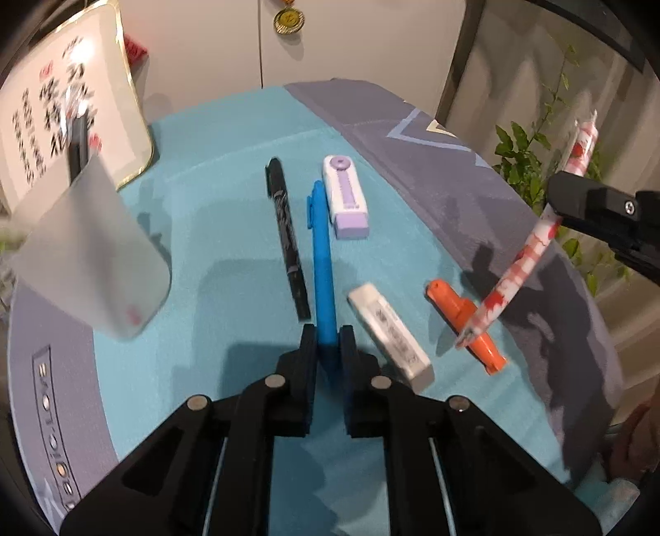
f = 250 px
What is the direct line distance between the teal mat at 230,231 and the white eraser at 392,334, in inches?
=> Just about 4.8 in.
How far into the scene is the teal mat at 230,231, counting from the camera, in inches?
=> Approximately 6.3 in.
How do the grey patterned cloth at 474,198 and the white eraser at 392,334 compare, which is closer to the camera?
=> That would be the white eraser.
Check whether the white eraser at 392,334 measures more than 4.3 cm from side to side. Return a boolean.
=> false
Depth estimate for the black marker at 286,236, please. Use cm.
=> It's 15.4 cm away.
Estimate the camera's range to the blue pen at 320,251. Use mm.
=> About 144 mm.
